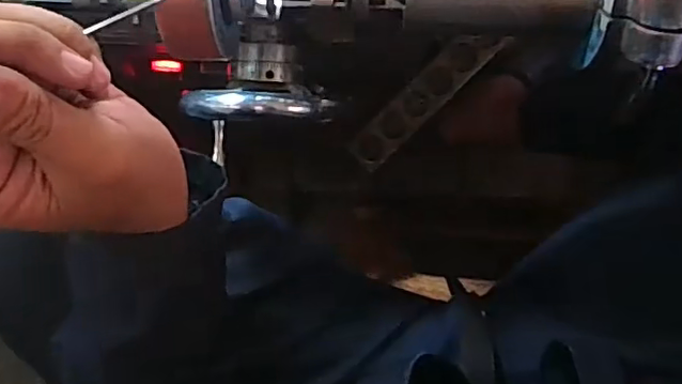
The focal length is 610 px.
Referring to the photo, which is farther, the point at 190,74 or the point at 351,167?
the point at 351,167

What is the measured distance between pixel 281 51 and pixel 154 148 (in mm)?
250

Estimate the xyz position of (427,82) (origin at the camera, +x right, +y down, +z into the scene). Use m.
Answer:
(0.119, -0.151, 0.845)

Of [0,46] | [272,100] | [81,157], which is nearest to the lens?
[0,46]

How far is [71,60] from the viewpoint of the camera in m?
0.22

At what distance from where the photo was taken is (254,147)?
898mm

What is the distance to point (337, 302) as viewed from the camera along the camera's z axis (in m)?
0.49

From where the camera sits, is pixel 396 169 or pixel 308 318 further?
pixel 396 169

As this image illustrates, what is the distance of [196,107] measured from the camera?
459 millimetres

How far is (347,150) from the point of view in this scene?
890mm

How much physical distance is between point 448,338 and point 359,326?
0.07m

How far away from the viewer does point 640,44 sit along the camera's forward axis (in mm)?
292

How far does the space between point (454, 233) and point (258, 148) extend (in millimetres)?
320

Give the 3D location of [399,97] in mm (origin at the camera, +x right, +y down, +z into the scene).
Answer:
(81, -131, 851)

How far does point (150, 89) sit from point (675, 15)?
0.54 m

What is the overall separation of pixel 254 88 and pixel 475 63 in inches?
18.04

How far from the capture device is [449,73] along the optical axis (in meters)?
0.84

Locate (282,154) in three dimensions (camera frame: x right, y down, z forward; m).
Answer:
(-0.086, -0.055, 0.901)

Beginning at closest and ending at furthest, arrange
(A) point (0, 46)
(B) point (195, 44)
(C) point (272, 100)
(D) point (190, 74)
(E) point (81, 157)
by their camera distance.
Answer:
(A) point (0, 46) → (E) point (81, 157) → (B) point (195, 44) → (C) point (272, 100) → (D) point (190, 74)

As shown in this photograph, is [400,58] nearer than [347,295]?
No

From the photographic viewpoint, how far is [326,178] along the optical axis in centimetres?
90.7

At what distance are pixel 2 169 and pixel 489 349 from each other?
1.102 feet

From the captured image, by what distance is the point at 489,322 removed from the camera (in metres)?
0.49
